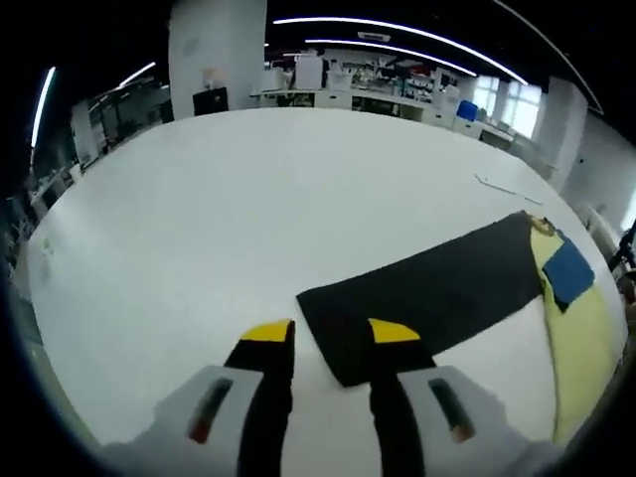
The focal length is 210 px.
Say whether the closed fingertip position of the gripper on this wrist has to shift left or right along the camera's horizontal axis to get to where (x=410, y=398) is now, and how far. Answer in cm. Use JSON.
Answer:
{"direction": "right", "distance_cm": 2.8}

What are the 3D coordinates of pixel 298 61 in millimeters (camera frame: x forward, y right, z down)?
(1628, -302, -1797)

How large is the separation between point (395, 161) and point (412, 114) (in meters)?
2.39

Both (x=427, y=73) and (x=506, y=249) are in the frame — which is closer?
(x=506, y=249)

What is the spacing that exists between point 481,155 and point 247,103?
2.61 meters

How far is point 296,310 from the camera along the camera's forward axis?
0.16 m

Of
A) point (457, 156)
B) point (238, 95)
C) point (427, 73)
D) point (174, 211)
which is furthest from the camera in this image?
point (427, 73)

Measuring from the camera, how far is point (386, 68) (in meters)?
4.46

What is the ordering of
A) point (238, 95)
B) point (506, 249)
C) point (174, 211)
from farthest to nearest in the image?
point (238, 95)
point (174, 211)
point (506, 249)

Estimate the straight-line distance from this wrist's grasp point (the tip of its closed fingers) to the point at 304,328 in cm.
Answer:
4.0

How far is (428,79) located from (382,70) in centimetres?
144.2

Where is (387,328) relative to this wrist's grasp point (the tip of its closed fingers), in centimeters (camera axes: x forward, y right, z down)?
(-2.6, 3.4, -0.1)

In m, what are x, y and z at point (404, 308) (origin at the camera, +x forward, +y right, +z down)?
(0.164, 0.067, 0.065)

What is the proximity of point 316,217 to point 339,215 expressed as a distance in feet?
0.10

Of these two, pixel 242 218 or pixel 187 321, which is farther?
pixel 242 218

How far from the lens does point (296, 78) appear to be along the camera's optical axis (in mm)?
1768

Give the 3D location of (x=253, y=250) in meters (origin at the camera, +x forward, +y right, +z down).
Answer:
(0.209, -0.077, 0.019)

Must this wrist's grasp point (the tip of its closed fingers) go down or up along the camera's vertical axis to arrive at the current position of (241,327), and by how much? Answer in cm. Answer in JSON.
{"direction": "down", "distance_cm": 2.6}

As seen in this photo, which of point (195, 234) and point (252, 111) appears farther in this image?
point (252, 111)

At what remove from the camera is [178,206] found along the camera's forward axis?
263 mm

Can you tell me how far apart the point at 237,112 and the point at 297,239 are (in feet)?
3.14

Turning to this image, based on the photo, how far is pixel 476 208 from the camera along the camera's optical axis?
12.03 inches

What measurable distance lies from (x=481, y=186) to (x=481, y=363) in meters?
0.41

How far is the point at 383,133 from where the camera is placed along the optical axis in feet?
1.92

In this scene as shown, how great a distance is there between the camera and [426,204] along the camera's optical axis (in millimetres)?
297

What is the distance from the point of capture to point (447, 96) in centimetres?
176.0

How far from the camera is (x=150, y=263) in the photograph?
179 millimetres
